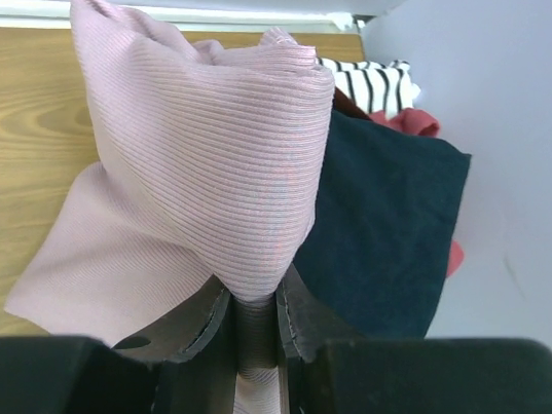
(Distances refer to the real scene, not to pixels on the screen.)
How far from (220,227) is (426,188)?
0.224m

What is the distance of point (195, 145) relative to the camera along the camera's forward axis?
115 mm

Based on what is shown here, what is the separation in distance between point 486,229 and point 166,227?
11.34 inches

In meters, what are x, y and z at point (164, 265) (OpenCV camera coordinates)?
(-0.047, 0.025, 0.173)

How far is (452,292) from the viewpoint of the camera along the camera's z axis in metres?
0.387

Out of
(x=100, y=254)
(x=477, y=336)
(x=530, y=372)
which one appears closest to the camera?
(x=530, y=372)

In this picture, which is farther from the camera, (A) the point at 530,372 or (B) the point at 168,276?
(B) the point at 168,276

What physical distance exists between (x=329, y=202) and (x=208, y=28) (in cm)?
16.9

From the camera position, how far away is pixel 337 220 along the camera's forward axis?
276 mm

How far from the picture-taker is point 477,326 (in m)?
0.368

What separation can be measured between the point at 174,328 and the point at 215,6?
301mm

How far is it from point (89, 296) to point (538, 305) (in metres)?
0.325

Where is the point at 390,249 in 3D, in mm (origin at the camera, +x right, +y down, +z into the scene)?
(81, 30, 290)

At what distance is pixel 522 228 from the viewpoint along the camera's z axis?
1.046 feet

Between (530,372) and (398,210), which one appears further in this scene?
(398,210)

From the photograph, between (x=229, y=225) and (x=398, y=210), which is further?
(x=398, y=210)

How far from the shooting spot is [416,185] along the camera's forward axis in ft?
0.962

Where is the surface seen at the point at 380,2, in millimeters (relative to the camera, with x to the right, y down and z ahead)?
(96, -188, 374)

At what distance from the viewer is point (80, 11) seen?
164mm

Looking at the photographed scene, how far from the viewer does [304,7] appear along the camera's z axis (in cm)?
35.8

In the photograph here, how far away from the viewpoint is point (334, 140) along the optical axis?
278 mm

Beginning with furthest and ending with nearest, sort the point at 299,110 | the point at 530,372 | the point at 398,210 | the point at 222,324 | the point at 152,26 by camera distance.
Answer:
the point at 398,210, the point at 152,26, the point at 299,110, the point at 222,324, the point at 530,372

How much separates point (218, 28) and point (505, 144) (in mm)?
244
